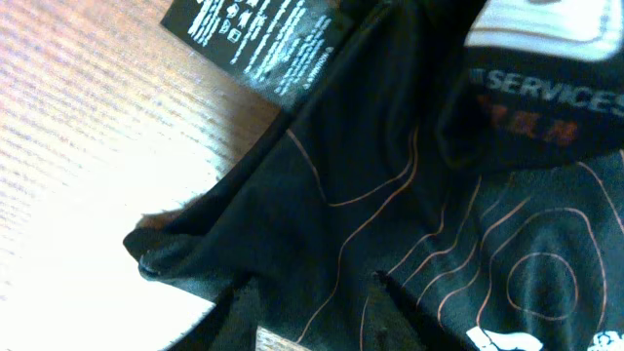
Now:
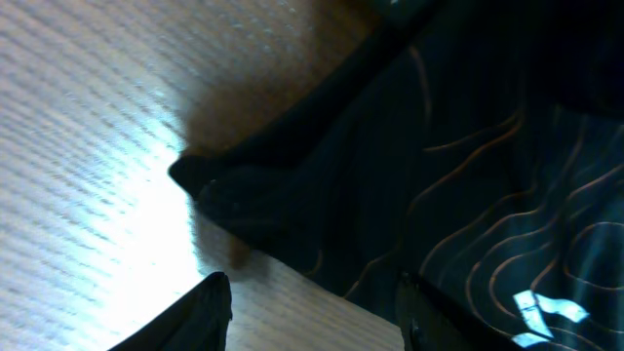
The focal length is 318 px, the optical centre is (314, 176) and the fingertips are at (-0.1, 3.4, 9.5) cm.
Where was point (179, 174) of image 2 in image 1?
[129, 245]
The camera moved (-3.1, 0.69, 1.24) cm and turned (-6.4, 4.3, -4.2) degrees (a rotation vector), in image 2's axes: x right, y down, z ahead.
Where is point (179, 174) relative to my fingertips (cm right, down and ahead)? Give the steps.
Match in image 1: (129, 245)
Lens distortion: small
Without the rotation = (129, 245) rotated by (6.4, -4.3, 4.2) degrees = (95, 196)
Parallax in x = 95 − 179 = -84 px
Pixels from centre = 95 − 314 = -219 px
Depth = (focal length × move right − pixels from centre × move ahead) ÷ parallax = (318 × (-3.1) − (-219) × 1.24) ÷ (-84) = (-985.8 − (-271.56)) ÷ (-84) = -714.24 ÷ (-84) = 8.5 cm
Right of the camera = (x − centre x) × depth ÷ focal length = (179 − 314) × 8.5 ÷ 318 = -3.6 cm
Down from the camera = (y − centre y) × depth ÷ focal length = (174 − 176) × 8.5 ÷ 318 = -0.1 cm
Offset = (right, down, depth) − fingertips = (-3.6, -0.1, 8.5) − (-0.1, 3.4, 9.5) = (-3.5, -3.5, -1.0) cm
Is that point where the fingertips would close? no
